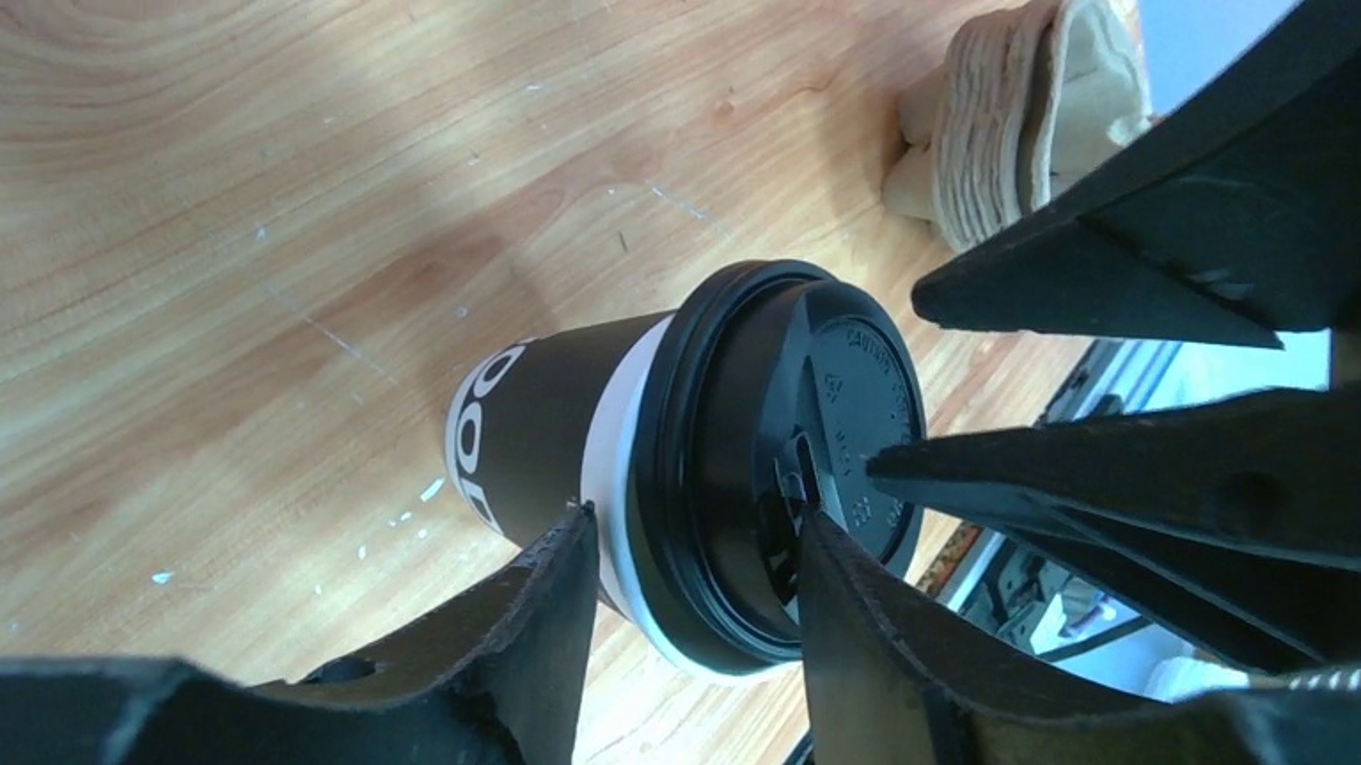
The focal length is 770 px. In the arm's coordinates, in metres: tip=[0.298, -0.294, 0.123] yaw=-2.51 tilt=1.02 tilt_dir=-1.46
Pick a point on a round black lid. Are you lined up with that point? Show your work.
Round black lid: at (772, 465)
Where the gripper would land if lowered straight down: (696, 523)
Gap right in the picture: about 0.007 m
Gap up in the picture: about 0.012 m
Picture right, in the arm's axes = (cos(yaw), sin(yaw)) = (cos(-2.51), sin(-2.51)) = (-0.807, -0.590)
Picture up, in the arm's axes = (-sin(yaw), cos(yaw)) = (0.590, -0.807)
Move = gap right * picture right + gap up * picture up = 0.007 * (-0.807, -0.590) + 0.012 * (0.590, -0.807) = (0.001, -0.014) m
Goal = tip + move = (0.298, -0.294) + (0.001, -0.014) = (0.299, -0.308) m
Length of the move = sqrt(0.001^2 + (-0.014)^2) = 0.014 m
Lined up (within 0.02 m)? 0.014 < 0.02, so yes
